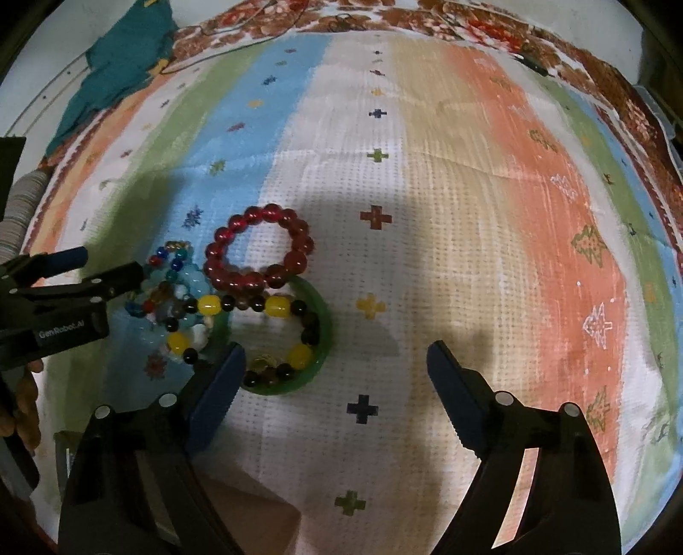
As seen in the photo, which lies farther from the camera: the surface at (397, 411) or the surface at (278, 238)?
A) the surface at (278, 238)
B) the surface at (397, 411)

A

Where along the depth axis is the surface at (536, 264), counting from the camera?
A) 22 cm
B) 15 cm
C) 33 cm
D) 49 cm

B

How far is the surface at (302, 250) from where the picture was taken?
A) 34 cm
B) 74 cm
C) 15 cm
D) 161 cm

C

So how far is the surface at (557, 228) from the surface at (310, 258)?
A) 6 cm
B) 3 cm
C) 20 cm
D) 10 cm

C

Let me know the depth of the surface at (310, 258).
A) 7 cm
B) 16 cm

B

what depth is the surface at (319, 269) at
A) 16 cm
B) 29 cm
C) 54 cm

A

